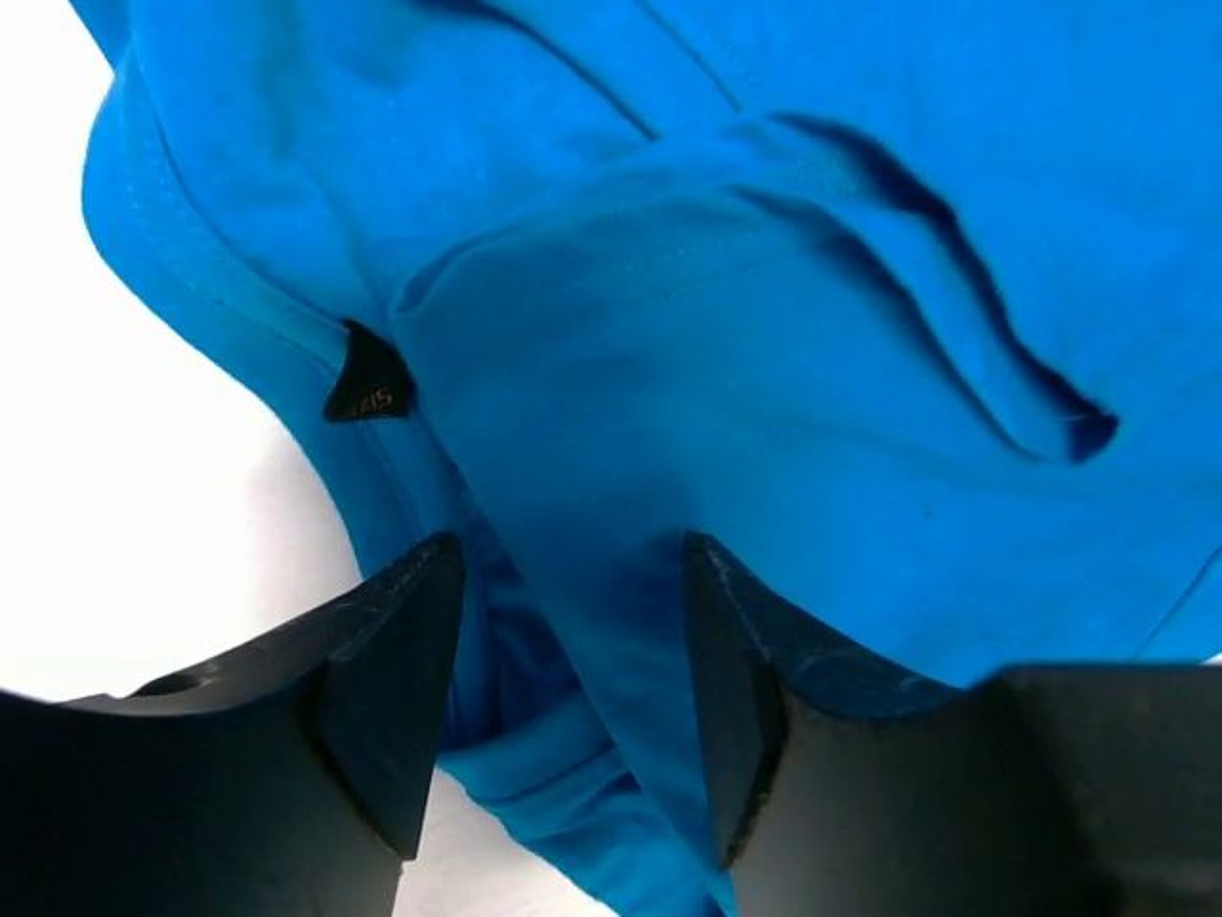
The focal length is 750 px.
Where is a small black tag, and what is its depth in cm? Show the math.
Location: (367, 392)
Opposite edges: (366, 420), (385, 341)
Size in the image = sqrt((385 - 366)^2 + (420 - 341)^2) = 81 px
Physical size ≈ 1.4 cm
Distance = focal length * physical size / size in the image = 750 * 1.4 / 81 = 13.0 cm
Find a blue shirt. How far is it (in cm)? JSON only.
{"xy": [764, 325], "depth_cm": 13.7}
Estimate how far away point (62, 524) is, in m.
0.14
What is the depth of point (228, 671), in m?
0.08
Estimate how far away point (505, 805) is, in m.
0.15
